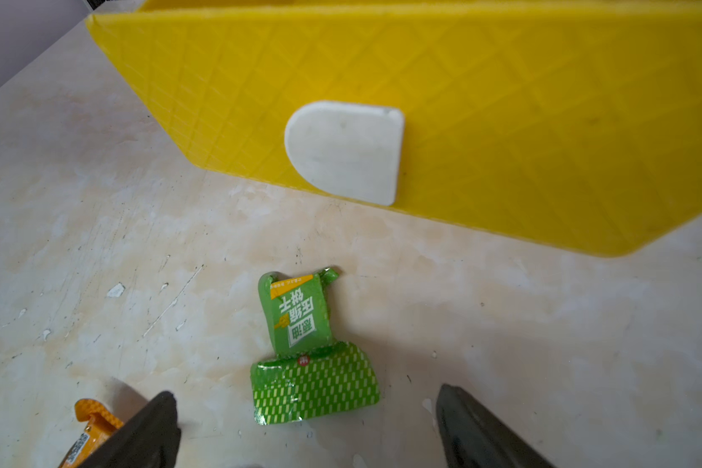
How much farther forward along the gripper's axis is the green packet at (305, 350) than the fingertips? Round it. about 2 in
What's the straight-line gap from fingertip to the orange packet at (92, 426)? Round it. about 5 in
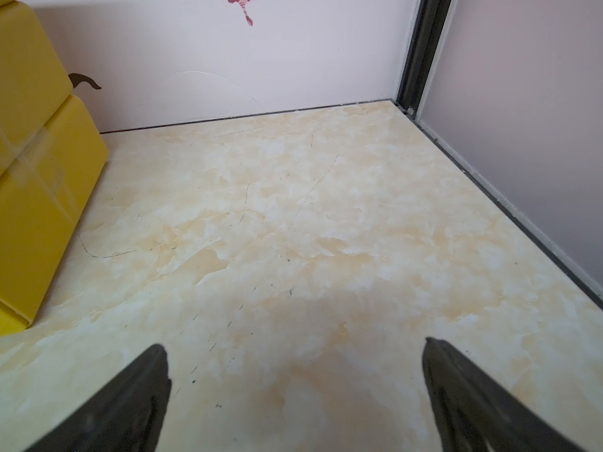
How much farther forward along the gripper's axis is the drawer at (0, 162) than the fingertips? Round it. about 4 in
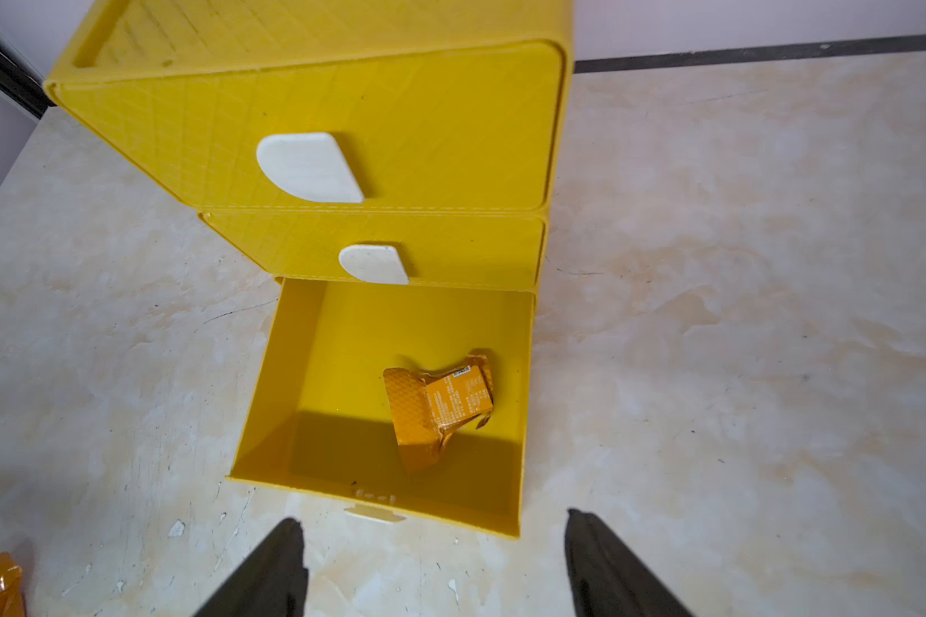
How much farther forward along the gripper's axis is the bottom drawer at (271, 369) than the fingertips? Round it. about 7 in
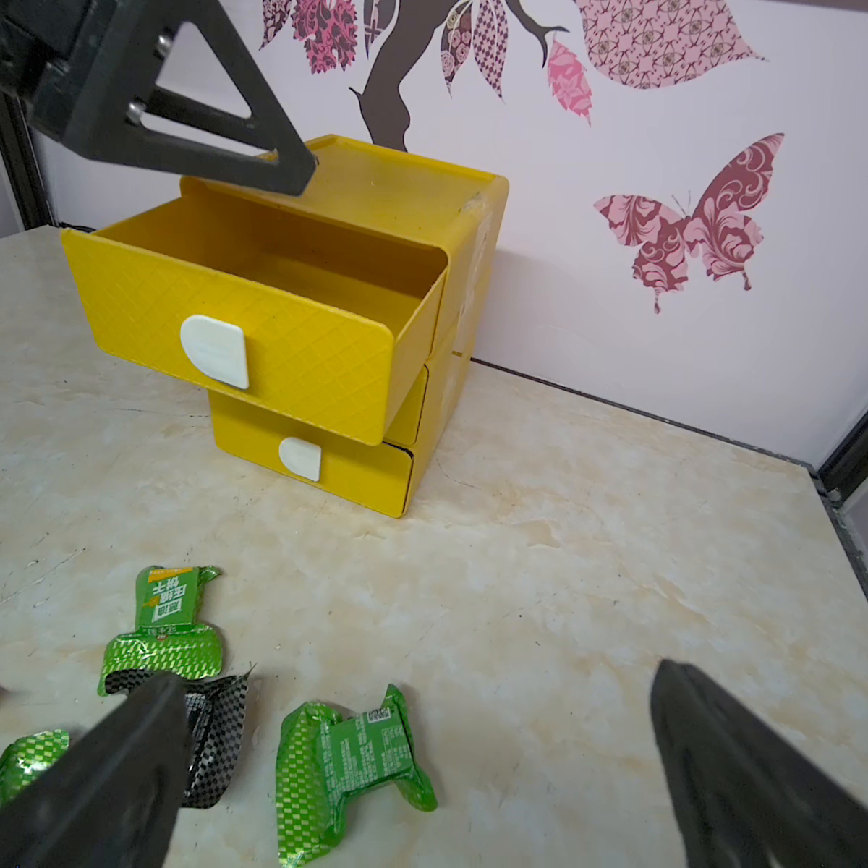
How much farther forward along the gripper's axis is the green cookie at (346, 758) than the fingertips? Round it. about 4 in
